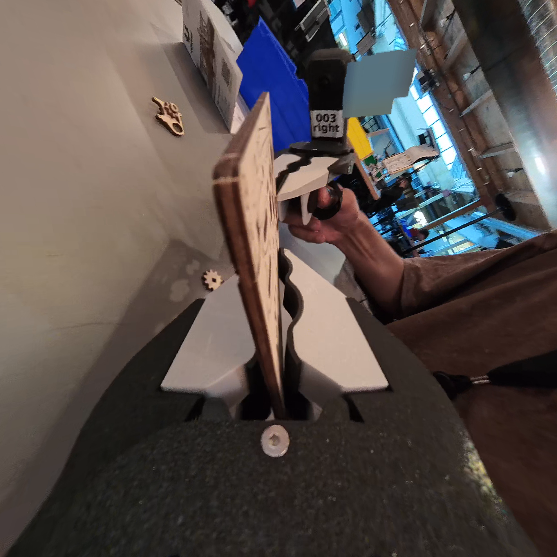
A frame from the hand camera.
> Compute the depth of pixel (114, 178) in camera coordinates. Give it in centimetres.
16.7 centimetres
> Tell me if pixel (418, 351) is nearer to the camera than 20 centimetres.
no
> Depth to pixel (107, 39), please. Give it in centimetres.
22.6 centimetres
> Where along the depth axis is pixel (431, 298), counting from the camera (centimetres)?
38.9 centimetres
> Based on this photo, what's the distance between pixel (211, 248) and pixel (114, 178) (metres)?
0.086 metres
